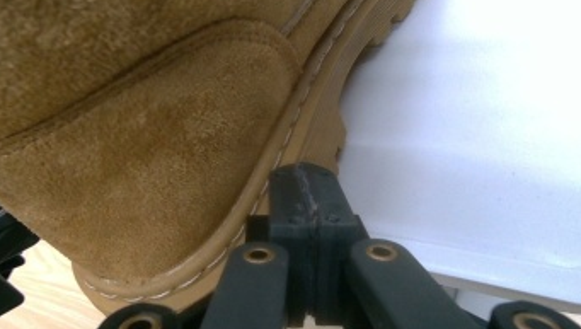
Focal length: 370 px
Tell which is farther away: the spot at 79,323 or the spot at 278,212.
spot at 79,323
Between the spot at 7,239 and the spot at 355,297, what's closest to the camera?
spot at 355,297
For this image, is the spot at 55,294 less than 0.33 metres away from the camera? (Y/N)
N.
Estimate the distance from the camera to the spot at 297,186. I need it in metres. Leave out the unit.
0.096
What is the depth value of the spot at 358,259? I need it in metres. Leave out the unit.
0.070
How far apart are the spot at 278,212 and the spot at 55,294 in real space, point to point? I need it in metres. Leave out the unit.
0.473
